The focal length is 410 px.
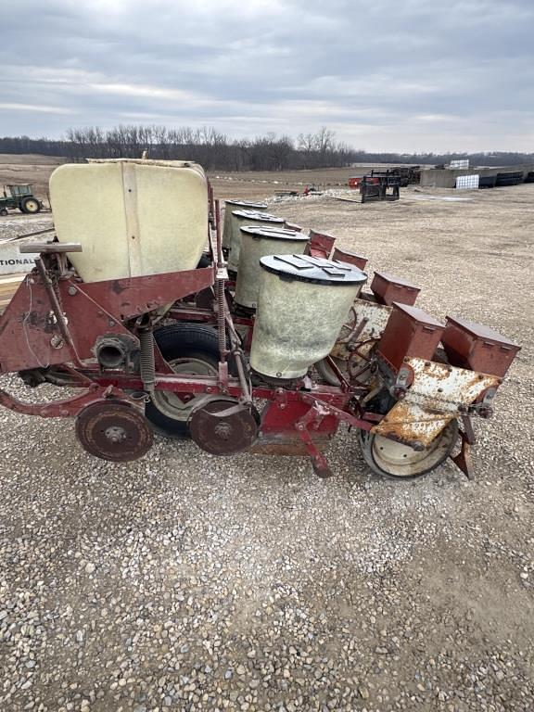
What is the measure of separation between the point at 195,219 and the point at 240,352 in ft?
3.19

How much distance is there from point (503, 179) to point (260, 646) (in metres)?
38.3

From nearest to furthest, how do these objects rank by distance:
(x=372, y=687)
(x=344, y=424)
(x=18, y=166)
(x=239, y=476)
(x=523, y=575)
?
(x=372, y=687), (x=523, y=575), (x=239, y=476), (x=344, y=424), (x=18, y=166)

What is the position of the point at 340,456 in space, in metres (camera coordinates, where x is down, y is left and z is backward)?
(0.86, -0.63, -3.50)

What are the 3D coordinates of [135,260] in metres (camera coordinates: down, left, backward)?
(-0.58, 0.79, -2.45)

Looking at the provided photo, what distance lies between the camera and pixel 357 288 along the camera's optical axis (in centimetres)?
236

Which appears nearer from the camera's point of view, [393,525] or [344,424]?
[393,525]

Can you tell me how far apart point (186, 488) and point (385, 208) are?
66.7 ft

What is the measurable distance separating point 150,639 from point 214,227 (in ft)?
10.9

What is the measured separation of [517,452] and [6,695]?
12.9 ft

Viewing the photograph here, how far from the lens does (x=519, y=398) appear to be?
4457 mm

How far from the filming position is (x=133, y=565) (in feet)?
8.19

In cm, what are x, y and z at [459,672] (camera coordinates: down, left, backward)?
(162, -98, -209)

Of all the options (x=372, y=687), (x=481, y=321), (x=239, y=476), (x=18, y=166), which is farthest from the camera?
(x=18, y=166)

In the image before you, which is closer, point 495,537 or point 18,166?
point 495,537

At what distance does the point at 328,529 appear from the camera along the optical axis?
9.28ft

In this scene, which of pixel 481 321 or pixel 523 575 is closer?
pixel 523 575

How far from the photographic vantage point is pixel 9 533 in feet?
8.64

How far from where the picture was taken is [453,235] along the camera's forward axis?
554 inches

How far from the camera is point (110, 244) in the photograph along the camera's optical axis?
239cm

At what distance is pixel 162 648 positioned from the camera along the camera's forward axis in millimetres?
2107

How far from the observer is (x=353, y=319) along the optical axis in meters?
3.52

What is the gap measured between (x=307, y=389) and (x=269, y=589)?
1.27 metres
